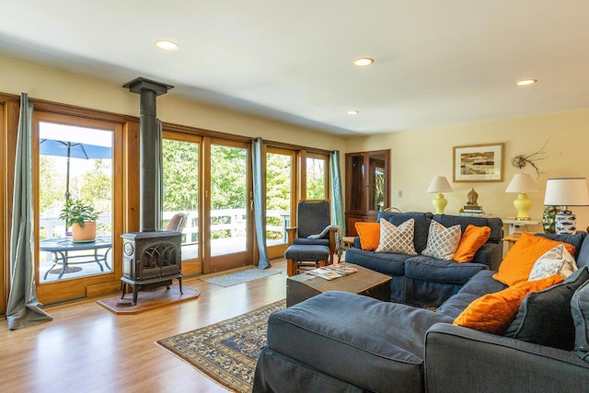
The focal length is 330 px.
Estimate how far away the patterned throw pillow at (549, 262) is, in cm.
213.5
